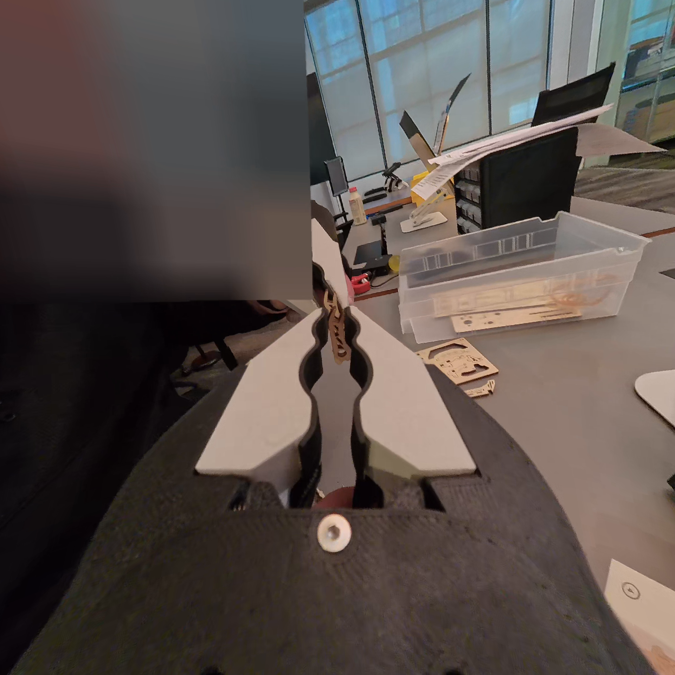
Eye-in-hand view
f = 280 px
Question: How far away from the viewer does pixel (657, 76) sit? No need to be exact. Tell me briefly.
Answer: 3.30 metres, roughly.

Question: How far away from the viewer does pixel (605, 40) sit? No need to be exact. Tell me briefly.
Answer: 3.30 metres, roughly.

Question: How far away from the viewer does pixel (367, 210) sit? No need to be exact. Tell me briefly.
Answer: 1.69 metres, roughly.

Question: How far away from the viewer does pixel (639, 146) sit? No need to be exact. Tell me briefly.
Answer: 0.51 metres, roughly.

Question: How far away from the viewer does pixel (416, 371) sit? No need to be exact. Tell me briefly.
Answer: 0.09 metres, roughly.

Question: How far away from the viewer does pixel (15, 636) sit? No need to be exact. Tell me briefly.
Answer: 0.18 metres, roughly.

